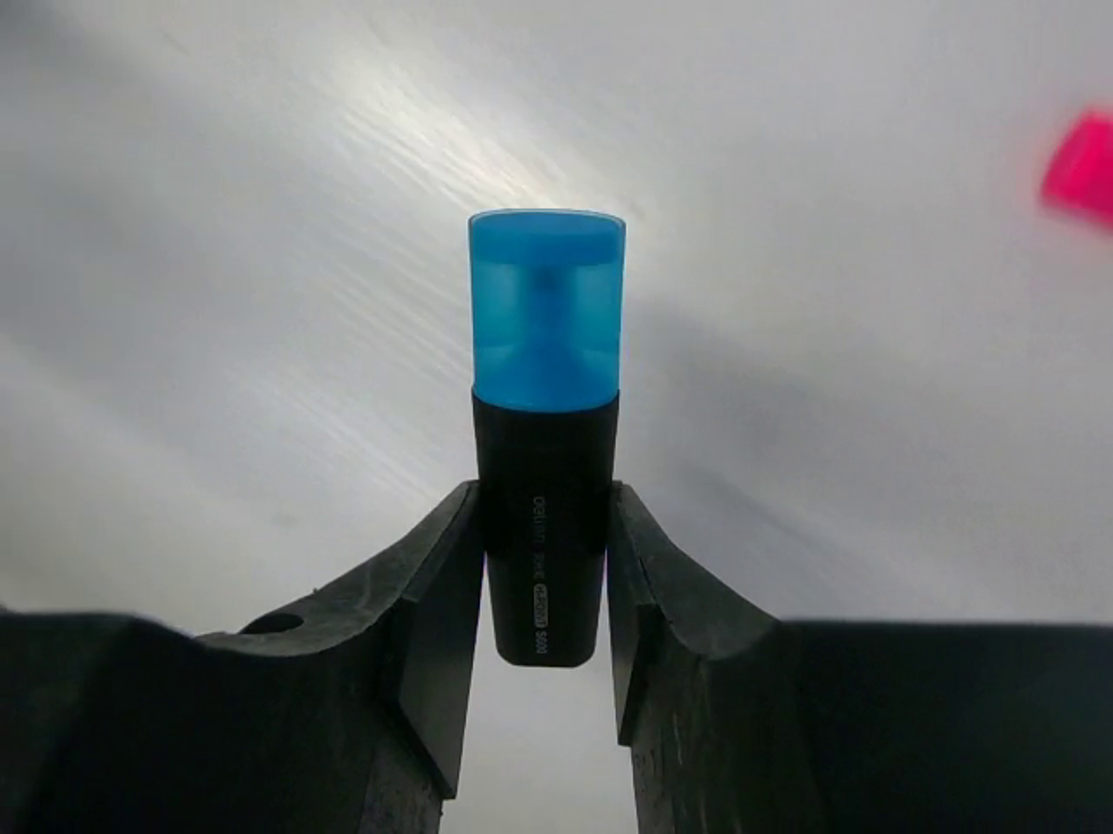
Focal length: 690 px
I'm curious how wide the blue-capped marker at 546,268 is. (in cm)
2.6
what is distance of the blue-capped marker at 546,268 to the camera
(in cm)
10.9
